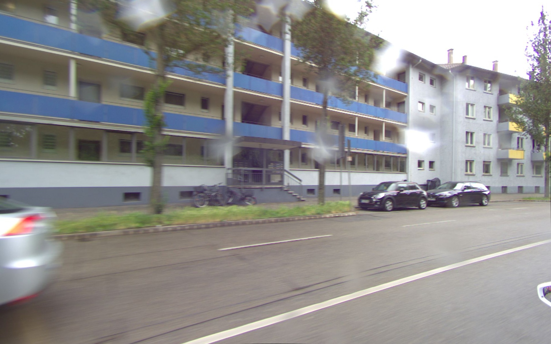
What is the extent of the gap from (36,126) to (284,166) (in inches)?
471

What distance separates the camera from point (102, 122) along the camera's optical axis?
12.0 m

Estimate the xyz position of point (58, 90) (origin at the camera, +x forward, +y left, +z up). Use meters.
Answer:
(12.19, 9.43, 3.49)

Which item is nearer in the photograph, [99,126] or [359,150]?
[99,126]

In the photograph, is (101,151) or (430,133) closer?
(101,151)

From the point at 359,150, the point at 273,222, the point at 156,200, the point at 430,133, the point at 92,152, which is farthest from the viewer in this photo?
the point at 430,133

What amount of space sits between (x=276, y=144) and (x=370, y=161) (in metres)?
11.9

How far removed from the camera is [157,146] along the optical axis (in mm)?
8867

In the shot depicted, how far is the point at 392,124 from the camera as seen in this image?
84.3ft

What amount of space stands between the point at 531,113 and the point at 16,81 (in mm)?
33507

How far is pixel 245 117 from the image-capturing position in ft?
62.9

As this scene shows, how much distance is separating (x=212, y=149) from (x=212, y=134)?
1.59m

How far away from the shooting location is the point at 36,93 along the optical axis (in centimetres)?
1078

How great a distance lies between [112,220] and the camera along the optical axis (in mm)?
7902

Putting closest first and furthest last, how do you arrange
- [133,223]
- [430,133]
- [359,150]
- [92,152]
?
[133,223] → [92,152] → [359,150] → [430,133]

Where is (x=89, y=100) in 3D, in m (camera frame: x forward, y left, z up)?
(11.72, 7.80, 2.93)

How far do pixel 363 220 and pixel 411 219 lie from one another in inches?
72.9

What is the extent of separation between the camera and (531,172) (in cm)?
3241

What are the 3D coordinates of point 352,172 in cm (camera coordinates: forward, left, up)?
(2127, -567, 15)

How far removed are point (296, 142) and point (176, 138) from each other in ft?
21.3

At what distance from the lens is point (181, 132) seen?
1388 centimetres

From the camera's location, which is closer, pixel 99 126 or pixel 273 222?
pixel 273 222

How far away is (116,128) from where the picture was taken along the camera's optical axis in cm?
1239
